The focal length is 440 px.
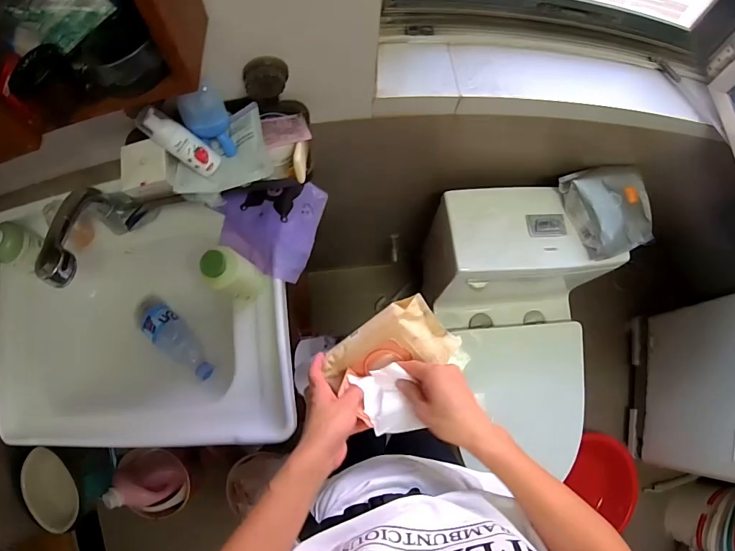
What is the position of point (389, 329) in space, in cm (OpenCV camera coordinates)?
(2.6, 6.4, 52.6)

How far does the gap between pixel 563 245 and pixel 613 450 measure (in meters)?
0.83

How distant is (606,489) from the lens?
1.22 metres

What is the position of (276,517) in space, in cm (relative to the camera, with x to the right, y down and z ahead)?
(-8.7, 22.6, 36.6)

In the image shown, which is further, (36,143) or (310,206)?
(310,206)

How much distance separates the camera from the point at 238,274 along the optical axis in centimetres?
61.4

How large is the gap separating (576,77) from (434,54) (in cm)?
24.4

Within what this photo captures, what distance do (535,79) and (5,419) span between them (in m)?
1.12

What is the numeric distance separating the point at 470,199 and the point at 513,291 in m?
0.36

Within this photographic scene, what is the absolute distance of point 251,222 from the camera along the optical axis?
70.0cm

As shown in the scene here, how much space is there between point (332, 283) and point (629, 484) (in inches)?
47.36

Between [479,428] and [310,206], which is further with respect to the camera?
[310,206]

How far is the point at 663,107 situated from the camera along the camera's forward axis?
2.054ft

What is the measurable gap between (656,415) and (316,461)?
1.35 metres

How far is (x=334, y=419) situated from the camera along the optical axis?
1.452ft

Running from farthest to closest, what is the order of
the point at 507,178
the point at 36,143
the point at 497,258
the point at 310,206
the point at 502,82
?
the point at 507,178
the point at 497,258
the point at 310,206
the point at 502,82
the point at 36,143

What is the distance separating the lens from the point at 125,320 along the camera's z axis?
74.3cm

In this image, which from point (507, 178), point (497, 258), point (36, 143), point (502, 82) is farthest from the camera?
point (507, 178)

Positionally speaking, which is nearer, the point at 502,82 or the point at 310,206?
the point at 502,82

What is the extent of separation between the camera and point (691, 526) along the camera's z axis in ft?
3.63

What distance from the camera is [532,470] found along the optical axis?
389mm

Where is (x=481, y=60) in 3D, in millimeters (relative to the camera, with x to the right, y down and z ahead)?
(177, -344, 627)

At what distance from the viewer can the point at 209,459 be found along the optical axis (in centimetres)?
124.2
